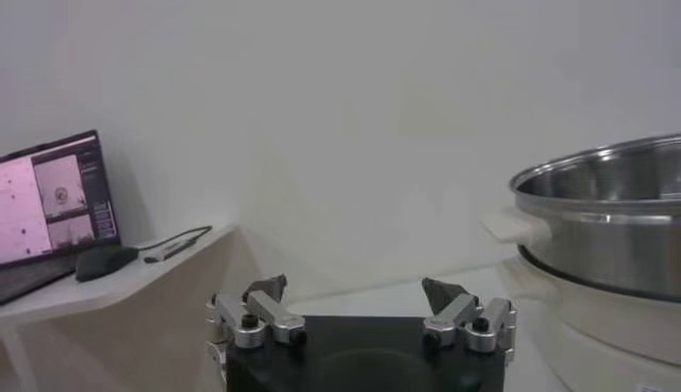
### Compared with the surface at (294, 51), is the surface at (200, 329) farther from the camera? (yes/no)
yes

### Need depth of the laptop at pixel (53, 201) from the camera. Tell me briefly.
742 mm from the camera.

### the depth at the surface at (493, 203)? Tell me briefly.
Depth: 674 mm.

### What's the distance from my viewpoint to the surface at (441, 33)? Answer in a sentence.
It's 630 mm away.

### Would you say the surface at (446, 26) lies more than 300 mm from where the camera is? (yes/no)
yes

